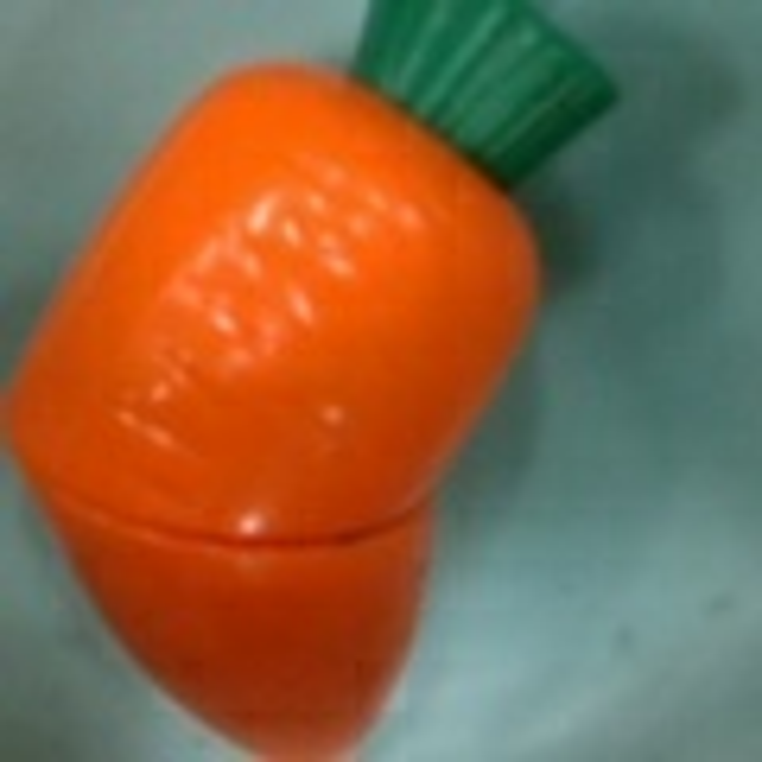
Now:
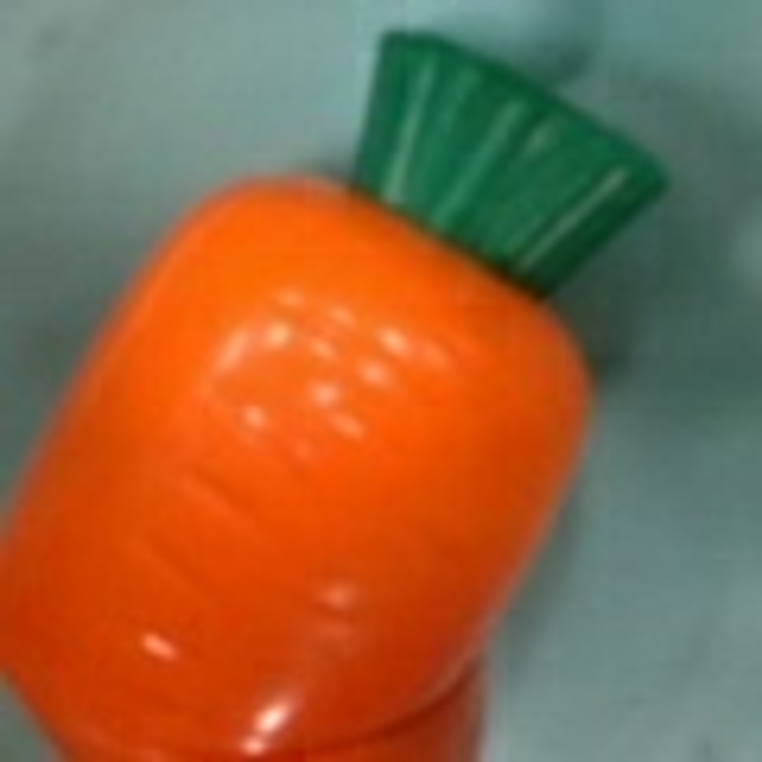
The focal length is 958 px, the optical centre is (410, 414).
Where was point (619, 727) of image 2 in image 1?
[582, 594]
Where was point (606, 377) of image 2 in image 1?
[571, 280]
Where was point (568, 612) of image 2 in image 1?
[537, 493]
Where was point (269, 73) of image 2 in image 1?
out of view
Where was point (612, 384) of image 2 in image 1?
[577, 286]
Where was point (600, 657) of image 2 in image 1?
[565, 532]
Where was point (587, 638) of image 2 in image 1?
[554, 515]
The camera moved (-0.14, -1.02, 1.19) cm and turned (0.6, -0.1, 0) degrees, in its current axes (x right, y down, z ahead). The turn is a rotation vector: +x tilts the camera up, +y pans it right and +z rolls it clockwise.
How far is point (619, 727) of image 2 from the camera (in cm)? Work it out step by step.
In image 1: (582, 594)
Lens distortion: small
With the camera's turn undone = (582, 594) rotated by (-0.6, 0.1, 0) degrees = (584, 604)
Disparity in y = 604 − 727 = -123 px
Pixels from centre = 604 − 414 = 190 px
Depth = (focal length × move down − pixels from centre × move ahead) / disparity = (958 × (-1.02) − 190 × 1.19) / (-123) = (-977.16 − 226.1) / (-123) = -1203.26 / (-123) = 9.8 cm
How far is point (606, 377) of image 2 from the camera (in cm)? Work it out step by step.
In image 1: (571, 280)
Lens distortion: small
With the camera's turn undone = (571, 280) rotated by (-0.6, 0.1, 0) degrees = (572, 290)
Disparity in y = 290 − 377 = -87 px
Pixels from centre = 290 − 414 = -124 px
Depth = (focal length × move down − pixels from centre × move ahead) / disparity = (958 × (-1.02) − (-124) × 1.19) / (-87) = (-977.16 − (-147.56)) / (-87) = -829.6 / (-87) = 9.5 cm
